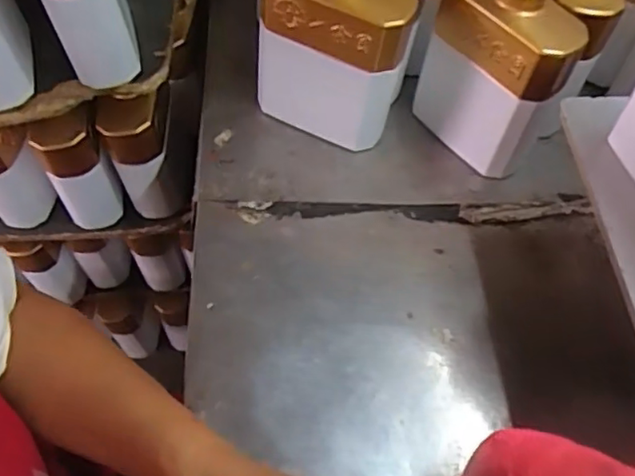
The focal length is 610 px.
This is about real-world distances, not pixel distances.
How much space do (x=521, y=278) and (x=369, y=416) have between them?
0.172m

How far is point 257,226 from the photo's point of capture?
482 mm

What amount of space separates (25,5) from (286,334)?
409 mm

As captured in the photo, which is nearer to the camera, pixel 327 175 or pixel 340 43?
pixel 340 43

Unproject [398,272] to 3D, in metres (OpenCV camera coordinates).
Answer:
(0.061, 0.026, 0.464)

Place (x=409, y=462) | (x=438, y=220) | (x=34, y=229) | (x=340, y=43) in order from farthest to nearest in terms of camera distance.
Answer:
(x=34, y=229), (x=438, y=220), (x=340, y=43), (x=409, y=462)

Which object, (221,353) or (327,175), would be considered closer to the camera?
(221,353)

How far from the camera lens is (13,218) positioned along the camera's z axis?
656mm

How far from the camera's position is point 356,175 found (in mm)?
512

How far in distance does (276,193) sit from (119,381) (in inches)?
8.09

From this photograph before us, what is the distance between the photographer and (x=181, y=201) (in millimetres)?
658

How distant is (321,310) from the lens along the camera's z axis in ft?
1.438

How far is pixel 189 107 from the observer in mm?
663

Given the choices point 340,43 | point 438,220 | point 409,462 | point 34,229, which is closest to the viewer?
point 409,462

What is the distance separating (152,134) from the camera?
585 mm

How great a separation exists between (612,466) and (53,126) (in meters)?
0.535

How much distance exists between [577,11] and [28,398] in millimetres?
443

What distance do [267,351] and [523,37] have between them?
27.6 centimetres

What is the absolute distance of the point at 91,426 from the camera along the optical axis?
12.86 inches

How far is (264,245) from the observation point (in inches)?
18.63

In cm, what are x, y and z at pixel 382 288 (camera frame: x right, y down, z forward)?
(4.8, 3.8, 45.5)

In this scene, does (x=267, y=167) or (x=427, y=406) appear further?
(x=267, y=167)

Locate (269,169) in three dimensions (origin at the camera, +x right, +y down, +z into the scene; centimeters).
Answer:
(-3.9, -5.7, 50.8)
